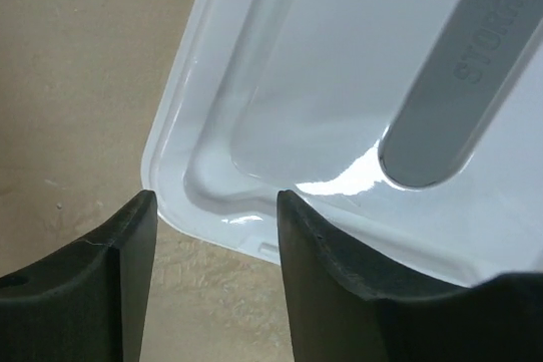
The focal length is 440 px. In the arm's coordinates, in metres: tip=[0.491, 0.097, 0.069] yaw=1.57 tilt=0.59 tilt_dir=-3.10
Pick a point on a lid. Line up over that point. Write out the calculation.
Lid: at (403, 79)
Going straight down, the gripper lands at: (220, 162)
Offset right in the picture ≈ 0.073 m
Offset up in the picture ≈ 0.036 m
Picture right, in the arm's axes = (cos(yaw), sin(yaw)) = (cos(1.57), sin(1.57)) = (0.001, 1.000)
Picture up, in the arm's axes = (-sin(yaw), cos(yaw)) = (-1.000, 0.001)
Move = offset right · picture right + offset up · picture up = 0.073 · (0.001, 1.000) + 0.036 · (-1.000, 0.001) = (-0.036, 0.073) m
Target = tip + move = (0.491, 0.097) + (-0.036, 0.073) = (0.455, 0.170) m
Length of the move = √((-0.036)² + 0.073²) = 0.081 m
Lined up before the move (within 0.02 m)? 0.081 ≥ 0.02, so no
